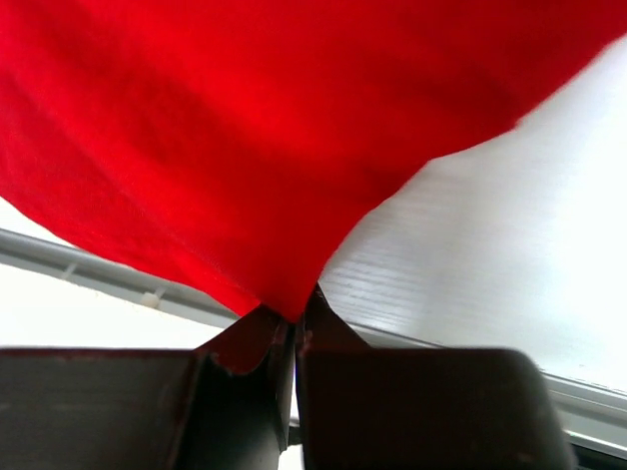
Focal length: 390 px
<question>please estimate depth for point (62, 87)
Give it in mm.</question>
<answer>115 millimeters.</answer>
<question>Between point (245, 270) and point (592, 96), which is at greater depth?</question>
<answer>Point (245, 270).</answer>
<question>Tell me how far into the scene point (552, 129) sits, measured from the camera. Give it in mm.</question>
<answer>88 millimeters.</answer>
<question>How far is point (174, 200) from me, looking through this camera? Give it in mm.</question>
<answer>130 millimeters.</answer>
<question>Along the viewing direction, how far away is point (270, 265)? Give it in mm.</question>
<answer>131 millimeters.</answer>
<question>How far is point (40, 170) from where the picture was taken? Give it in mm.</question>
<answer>146 millimeters.</answer>
